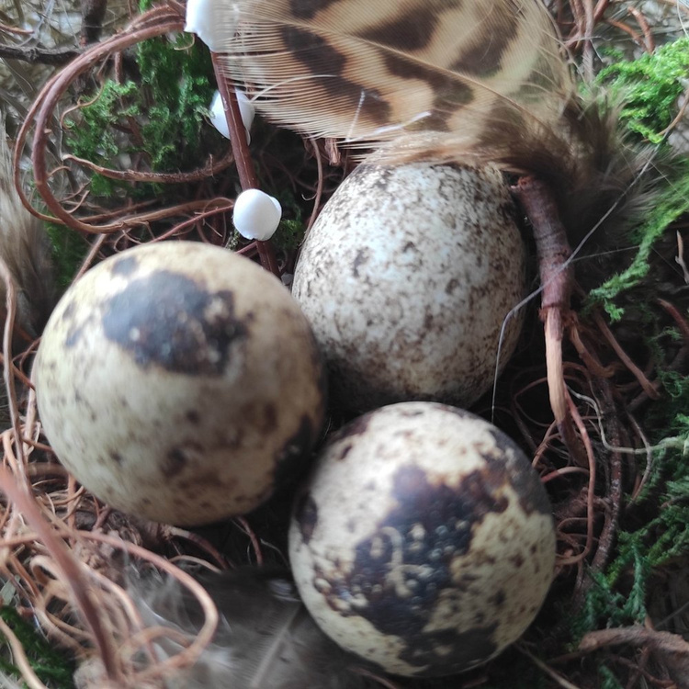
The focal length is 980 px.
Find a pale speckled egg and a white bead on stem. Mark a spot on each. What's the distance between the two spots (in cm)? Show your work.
Pale speckled egg: at (179, 382), depth ≈ 8.3 cm
White bead on stem: at (256, 215), depth ≈ 10.4 cm
Gap in the image plane ≈ 1.7 cm
Depth gap = 10.4 - 8.3 = 2.1 cm
Distance = √(gap in the image plane² + depth gap²) = √(1.7² + 2.1²) = 2.7 cm
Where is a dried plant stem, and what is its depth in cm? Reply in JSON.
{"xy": [551, 295], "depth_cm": 10.0}
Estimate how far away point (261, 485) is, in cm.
8.9
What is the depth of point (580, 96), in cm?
10.1
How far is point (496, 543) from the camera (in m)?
0.09
